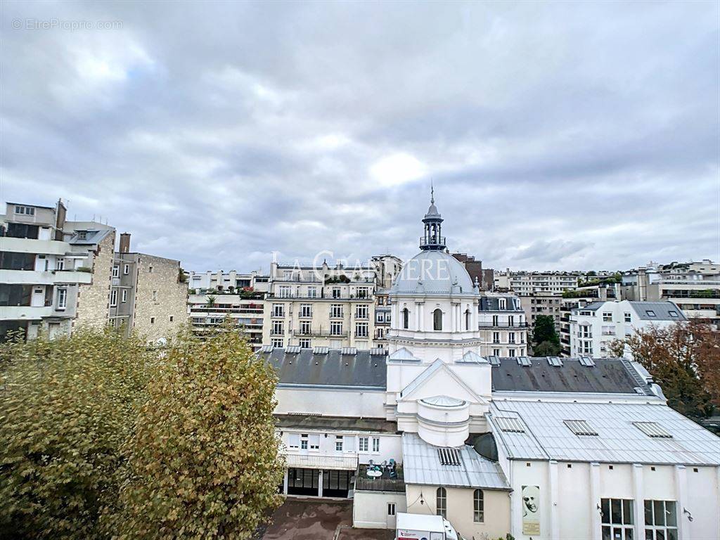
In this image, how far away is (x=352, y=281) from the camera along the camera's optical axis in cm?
4847

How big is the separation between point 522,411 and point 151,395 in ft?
70.5

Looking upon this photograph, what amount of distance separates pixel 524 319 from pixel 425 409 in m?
31.1

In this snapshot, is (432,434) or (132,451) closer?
(132,451)

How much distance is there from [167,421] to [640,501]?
21175 millimetres

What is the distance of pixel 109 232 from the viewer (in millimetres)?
30031

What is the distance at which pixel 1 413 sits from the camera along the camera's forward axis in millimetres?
10484

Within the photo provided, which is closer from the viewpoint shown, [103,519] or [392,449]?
[103,519]

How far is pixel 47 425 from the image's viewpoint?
421 inches

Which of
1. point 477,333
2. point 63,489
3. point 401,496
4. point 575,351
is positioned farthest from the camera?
point 575,351

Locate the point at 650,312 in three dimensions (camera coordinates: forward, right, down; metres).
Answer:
(52.78, 41.81, 6.12)

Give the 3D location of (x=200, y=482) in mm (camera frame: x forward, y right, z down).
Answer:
(11281, -4916, 6537)

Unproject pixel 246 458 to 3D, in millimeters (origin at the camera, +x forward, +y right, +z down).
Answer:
(12023, -3720, 6184)

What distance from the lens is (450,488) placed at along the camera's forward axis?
740 inches

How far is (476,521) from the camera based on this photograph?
1853 centimetres

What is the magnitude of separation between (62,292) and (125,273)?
7.17 metres

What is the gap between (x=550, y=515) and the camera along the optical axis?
1769 centimetres

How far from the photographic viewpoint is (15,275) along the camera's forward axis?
23266mm

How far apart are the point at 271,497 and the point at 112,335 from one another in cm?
1275

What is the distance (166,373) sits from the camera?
481 inches

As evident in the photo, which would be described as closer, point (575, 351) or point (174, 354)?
point (174, 354)

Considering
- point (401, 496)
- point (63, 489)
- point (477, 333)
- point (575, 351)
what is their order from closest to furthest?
point (63, 489) → point (401, 496) → point (477, 333) → point (575, 351)

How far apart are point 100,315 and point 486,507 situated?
30297 millimetres
